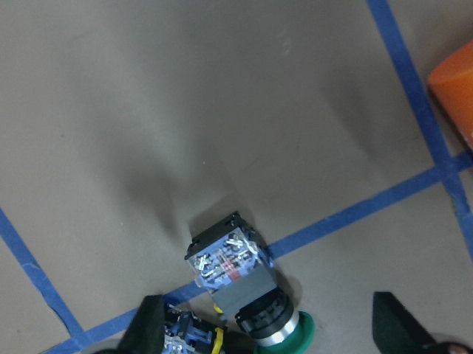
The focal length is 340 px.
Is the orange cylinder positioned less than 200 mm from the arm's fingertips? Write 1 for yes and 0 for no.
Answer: 1
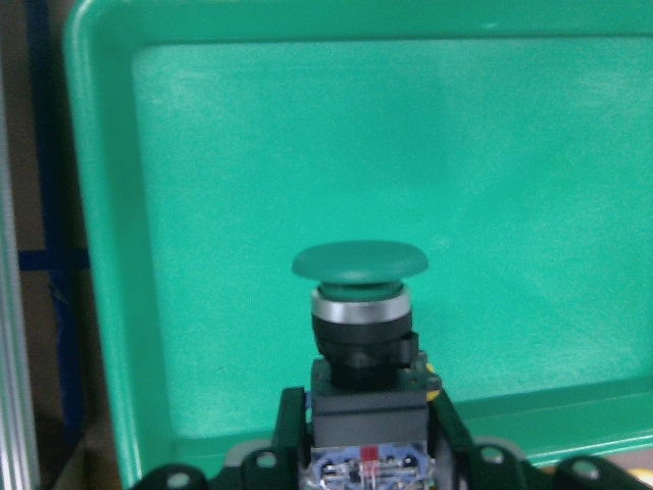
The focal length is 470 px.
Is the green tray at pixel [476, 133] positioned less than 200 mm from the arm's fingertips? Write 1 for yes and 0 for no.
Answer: 1
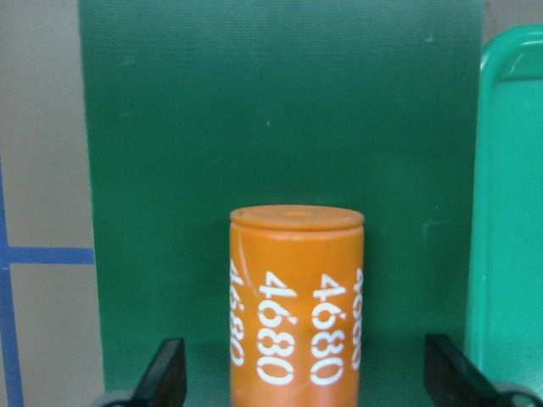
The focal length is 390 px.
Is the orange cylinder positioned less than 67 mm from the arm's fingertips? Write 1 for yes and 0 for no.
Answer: 1
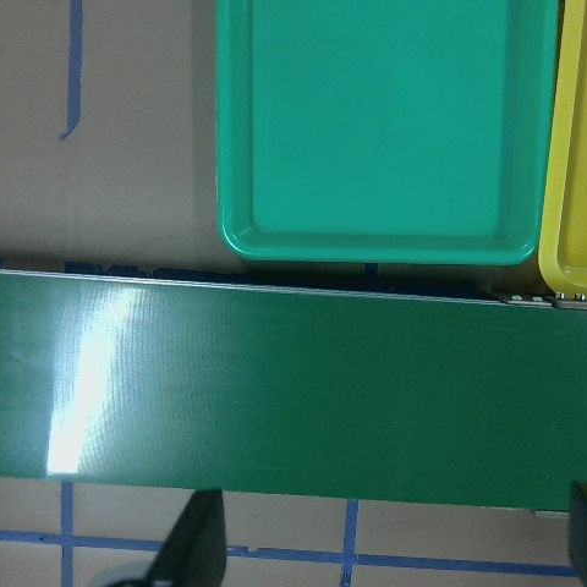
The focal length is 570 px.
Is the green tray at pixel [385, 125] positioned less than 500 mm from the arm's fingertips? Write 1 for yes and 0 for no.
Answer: 1
